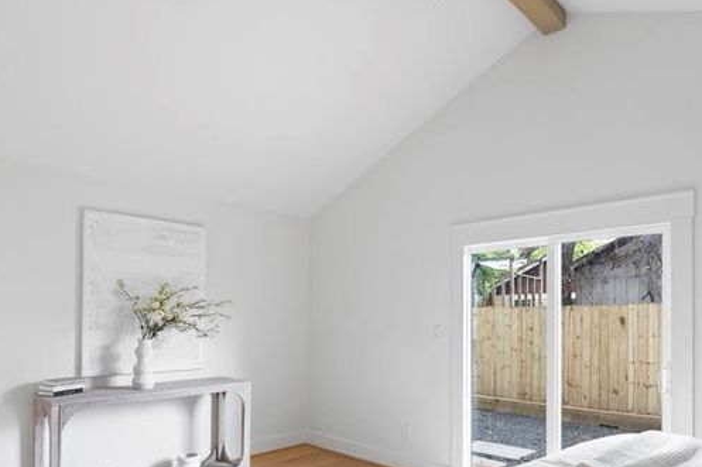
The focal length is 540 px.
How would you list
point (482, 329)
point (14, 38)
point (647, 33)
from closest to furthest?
1. point (14, 38)
2. point (647, 33)
3. point (482, 329)

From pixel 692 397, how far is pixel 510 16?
253cm

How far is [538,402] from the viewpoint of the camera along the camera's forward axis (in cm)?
353

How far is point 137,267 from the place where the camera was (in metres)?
3.85

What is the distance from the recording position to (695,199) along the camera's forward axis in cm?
299

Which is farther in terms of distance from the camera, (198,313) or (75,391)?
(198,313)

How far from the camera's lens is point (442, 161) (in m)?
4.19

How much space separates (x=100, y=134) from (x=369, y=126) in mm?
1892

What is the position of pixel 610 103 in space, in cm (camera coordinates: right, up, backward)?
(156, 76, -337)

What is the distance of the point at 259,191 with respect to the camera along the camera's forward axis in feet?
14.8

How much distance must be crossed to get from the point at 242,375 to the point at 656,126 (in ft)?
11.3

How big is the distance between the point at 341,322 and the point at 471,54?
7.79 ft

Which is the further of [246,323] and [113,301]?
[246,323]

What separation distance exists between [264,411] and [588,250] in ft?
9.50

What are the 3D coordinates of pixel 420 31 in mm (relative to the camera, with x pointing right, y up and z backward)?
(424, 1238, -3505)

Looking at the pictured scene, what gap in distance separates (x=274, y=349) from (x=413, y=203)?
176 centimetres

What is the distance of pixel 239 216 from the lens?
15.0ft

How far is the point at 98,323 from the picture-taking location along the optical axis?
360 centimetres

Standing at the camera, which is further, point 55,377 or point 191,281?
point 191,281

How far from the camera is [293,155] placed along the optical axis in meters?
4.25

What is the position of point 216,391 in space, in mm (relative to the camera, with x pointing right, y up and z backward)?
(-987, -1168, -3825)

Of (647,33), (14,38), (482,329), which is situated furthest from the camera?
(482,329)

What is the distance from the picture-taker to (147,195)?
3992 millimetres
